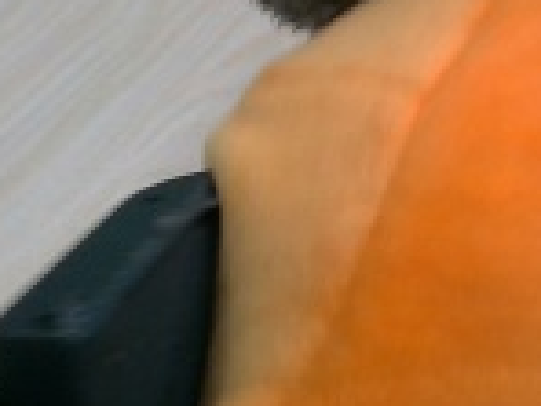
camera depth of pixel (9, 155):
26.7 cm.
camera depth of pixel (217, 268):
9.1 cm.
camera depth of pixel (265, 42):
29.8 cm.
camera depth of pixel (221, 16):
30.9 cm.
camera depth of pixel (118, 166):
26.1 cm.
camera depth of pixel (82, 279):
7.8 cm.
